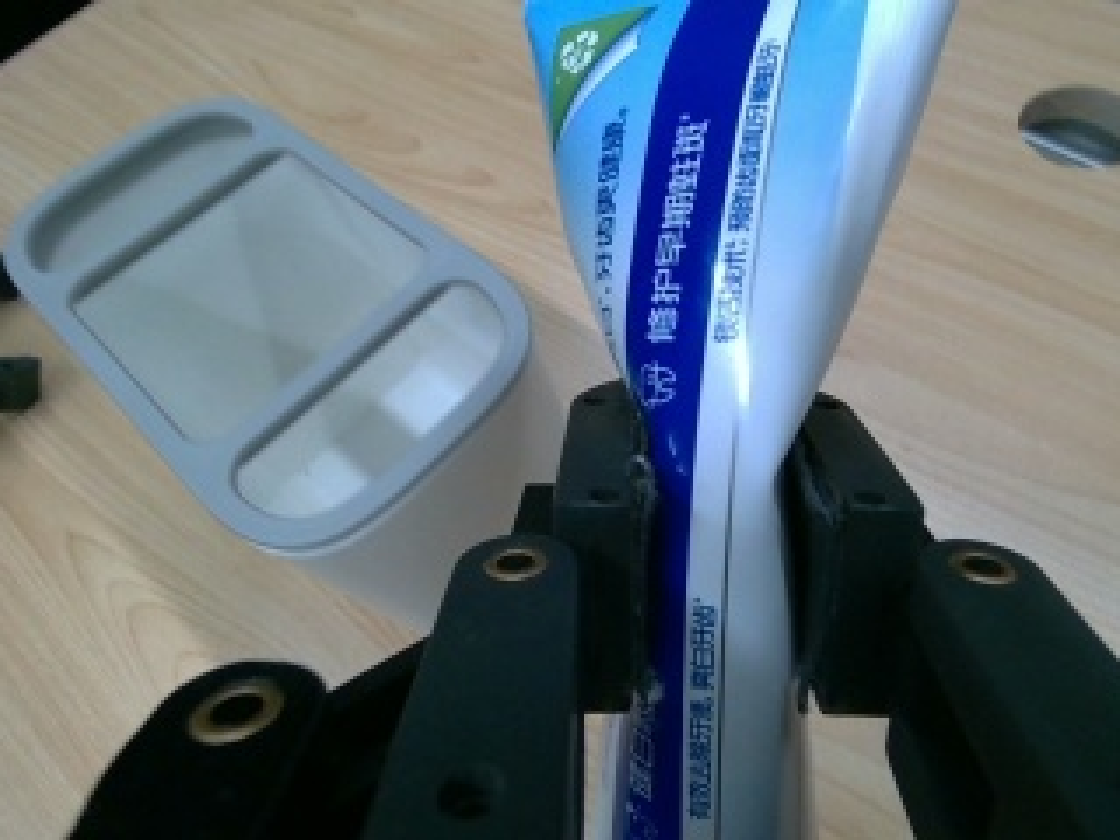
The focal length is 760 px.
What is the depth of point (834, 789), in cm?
21.3
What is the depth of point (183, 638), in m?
0.260
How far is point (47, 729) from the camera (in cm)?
25.1
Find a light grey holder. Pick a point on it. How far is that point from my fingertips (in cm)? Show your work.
Where the fingertips would meet: pixel (702, 464), depth ≈ 11.2 cm
Light grey holder: pixel (295, 330), depth ≈ 17.9 cm
Ahead = object depth - fingertip depth = 17.9 - 11.2 = 6.7 cm
Right of the fingertips ≈ -9.1 cm
Down from the fingertips ≈ -2.7 cm
Distance = √(ahead² + right² + down²) = √(6.7² + (-9.1)² + (-2.7)²) = 11.6 cm
